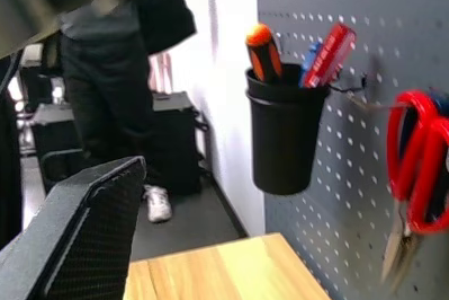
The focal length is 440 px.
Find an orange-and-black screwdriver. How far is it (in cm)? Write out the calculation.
Position in the image: (260, 52)
Edge pixels: (256, 25), (271, 82)
Span in pixels = sqrt((271 - 256)^2 + (82 - 25)^2) = 59 px
Actual span: about 5.3 cm
Depth = focal length * actual span / span in pixels = 440 * 5.3 / 59 = 39.5 cm
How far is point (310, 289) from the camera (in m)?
0.567
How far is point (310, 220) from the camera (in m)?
0.616
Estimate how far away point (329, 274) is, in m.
0.574
